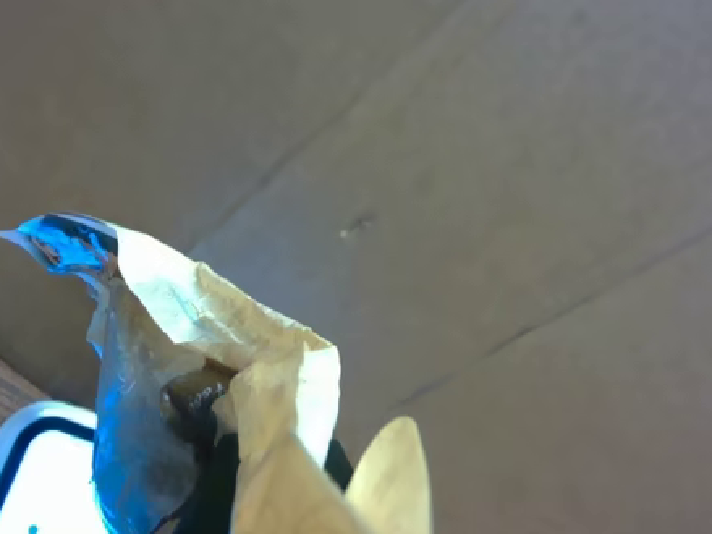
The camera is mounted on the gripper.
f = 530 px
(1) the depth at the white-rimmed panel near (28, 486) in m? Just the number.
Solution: 0.202
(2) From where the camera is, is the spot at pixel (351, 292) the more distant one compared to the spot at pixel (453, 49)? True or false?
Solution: True.
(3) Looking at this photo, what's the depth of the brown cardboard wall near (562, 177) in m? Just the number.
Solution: 0.239
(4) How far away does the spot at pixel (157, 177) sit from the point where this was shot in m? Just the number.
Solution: 0.256
